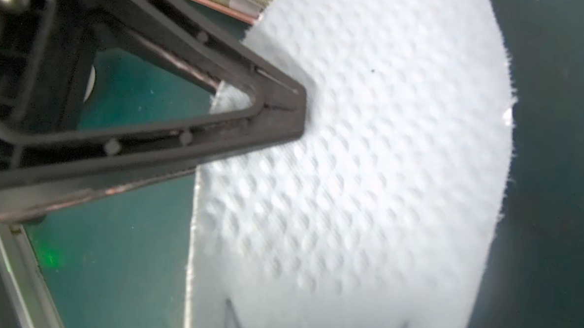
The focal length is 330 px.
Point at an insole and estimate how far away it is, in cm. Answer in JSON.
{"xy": [342, 219], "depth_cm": 8.4}
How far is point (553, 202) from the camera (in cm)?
16.6
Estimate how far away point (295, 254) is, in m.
0.082
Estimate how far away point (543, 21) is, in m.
0.190
